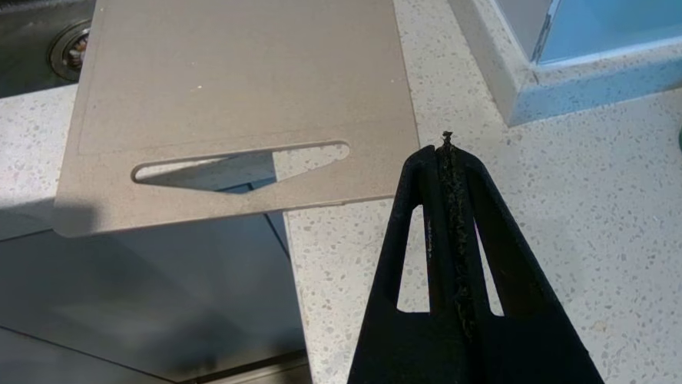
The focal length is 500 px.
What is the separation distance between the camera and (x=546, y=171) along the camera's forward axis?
337mm

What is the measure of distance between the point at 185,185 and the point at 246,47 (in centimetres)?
12.7

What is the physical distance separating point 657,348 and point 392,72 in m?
0.27

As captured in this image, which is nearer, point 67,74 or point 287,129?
point 287,129

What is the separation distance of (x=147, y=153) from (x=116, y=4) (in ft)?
0.53

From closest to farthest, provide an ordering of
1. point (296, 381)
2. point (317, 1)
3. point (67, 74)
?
point (317, 1)
point (67, 74)
point (296, 381)

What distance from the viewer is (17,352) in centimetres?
62.4

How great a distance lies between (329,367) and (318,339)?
0.02m

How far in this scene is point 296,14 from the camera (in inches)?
16.82

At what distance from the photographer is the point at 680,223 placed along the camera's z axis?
305 mm

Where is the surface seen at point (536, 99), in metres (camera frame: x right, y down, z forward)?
(0.138, -0.065, 0.334)

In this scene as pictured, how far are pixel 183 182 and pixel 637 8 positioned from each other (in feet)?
1.08

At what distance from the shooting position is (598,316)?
28.3 cm

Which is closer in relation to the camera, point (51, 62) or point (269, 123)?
point (269, 123)

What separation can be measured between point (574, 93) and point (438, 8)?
0.15 m

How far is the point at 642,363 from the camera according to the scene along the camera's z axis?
26.7 cm

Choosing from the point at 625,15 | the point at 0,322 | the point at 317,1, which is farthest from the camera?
the point at 0,322

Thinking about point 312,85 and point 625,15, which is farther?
point 312,85

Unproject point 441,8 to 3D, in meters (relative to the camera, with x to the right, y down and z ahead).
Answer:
(0.089, -0.163, 0.425)

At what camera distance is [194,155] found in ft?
1.22

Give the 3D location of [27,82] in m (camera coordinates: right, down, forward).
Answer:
(-0.410, -0.145, 0.691)

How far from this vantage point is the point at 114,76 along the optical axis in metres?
0.41

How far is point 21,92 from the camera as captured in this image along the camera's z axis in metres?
0.68
